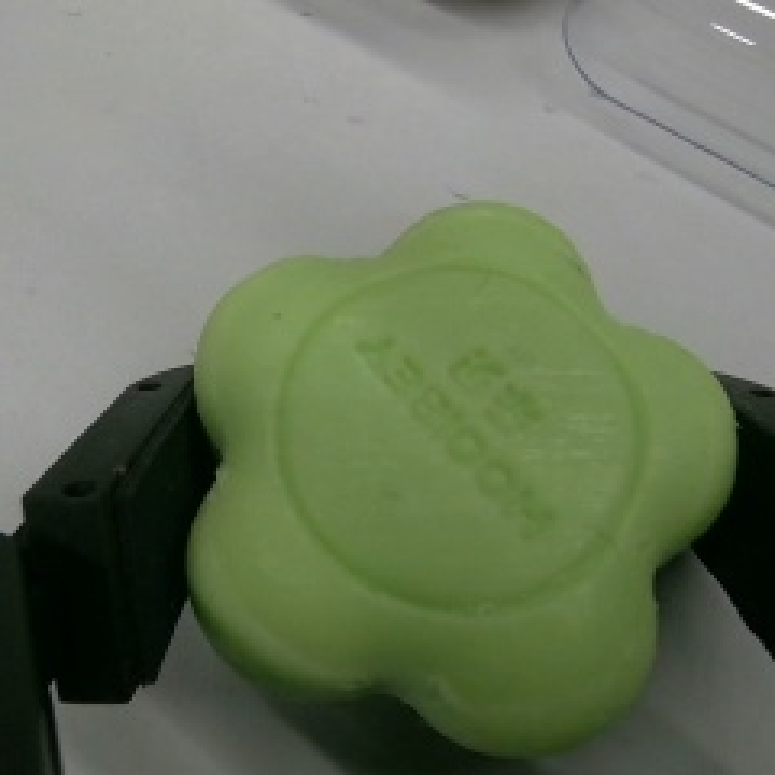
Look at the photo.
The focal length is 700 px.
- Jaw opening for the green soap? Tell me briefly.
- For the green soap, the width is 5.0 centimetres.
